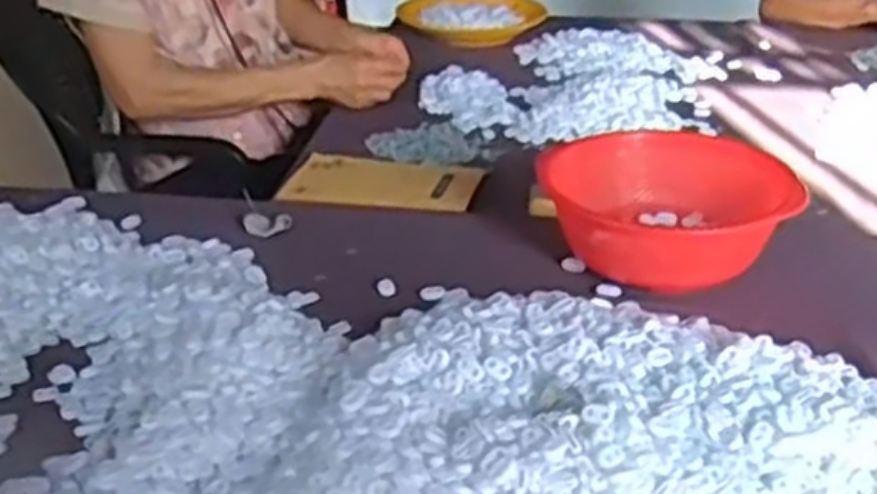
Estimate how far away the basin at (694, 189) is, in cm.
101.4
